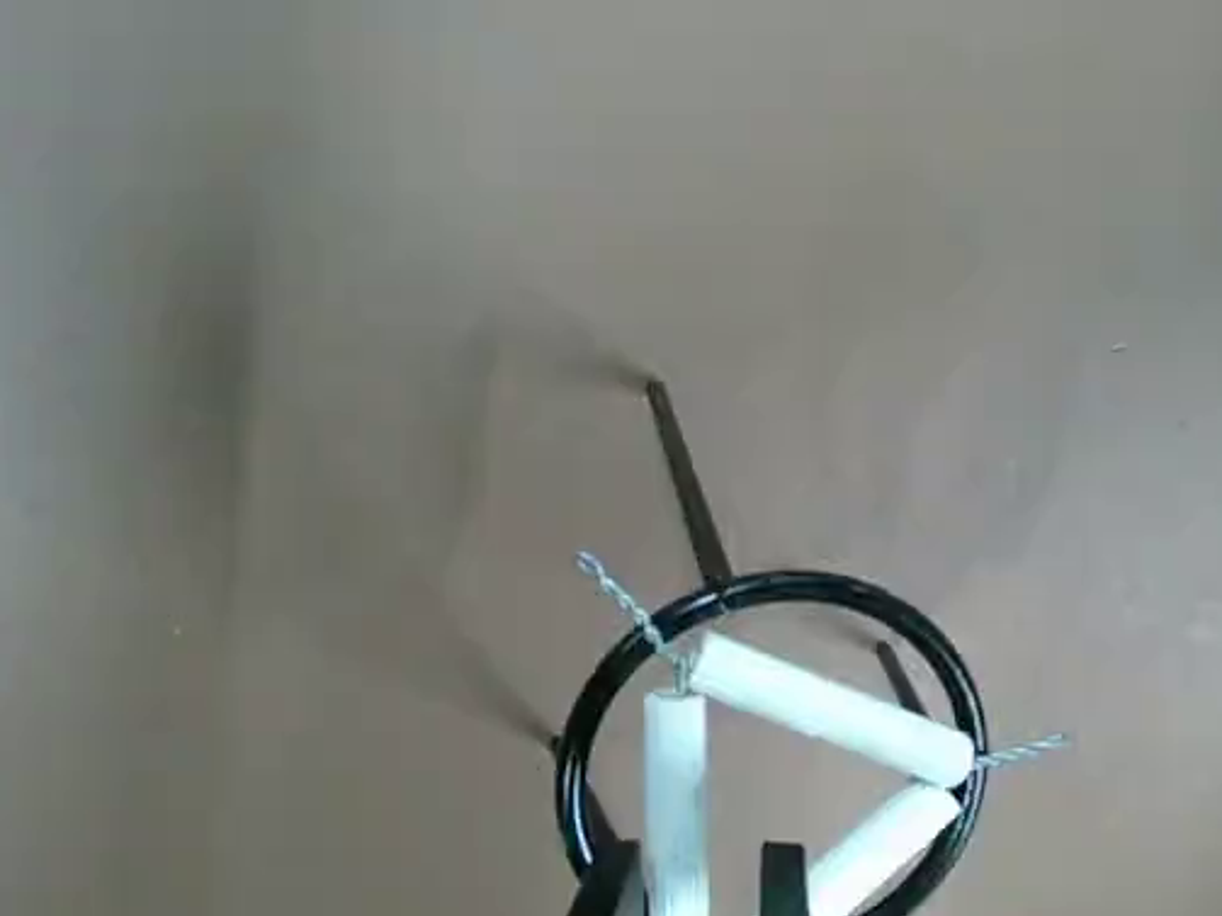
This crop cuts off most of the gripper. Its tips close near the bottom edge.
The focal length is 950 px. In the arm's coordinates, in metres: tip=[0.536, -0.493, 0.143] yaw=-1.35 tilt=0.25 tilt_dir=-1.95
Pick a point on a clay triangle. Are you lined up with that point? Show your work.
Clay triangle: at (790, 783)
Where the gripper would land: (704, 894)
Offset right in the image ≈ 0.049 m
Offset up in the image ≈ -0.058 m (as if seen from straight overhead; perspective puts the point's pixel above the landing spot)
Image right, in the arm's axes = (cos(yaw), sin(yaw)) = (cos(-1.35), sin(-1.35)) = (0.219, -0.976)
Image up, in the arm's axes = (-sin(yaw), cos(yaw)) = (0.976, 0.219)
Move = offset right * image right + offset up * image up = 0.049 * (0.219, -0.976) + (-0.058) * (0.976, 0.219) = (-0.046, -0.061) m
Goal = tip + move = (0.536, -0.493) + (-0.046, -0.061) = (0.490, -0.554) m
Length of the move = sqrt((-0.046)^2 + (-0.061)^2) = 0.076 m
Lined up (within 0.02 m)? 0.076 >= 0.02, so no
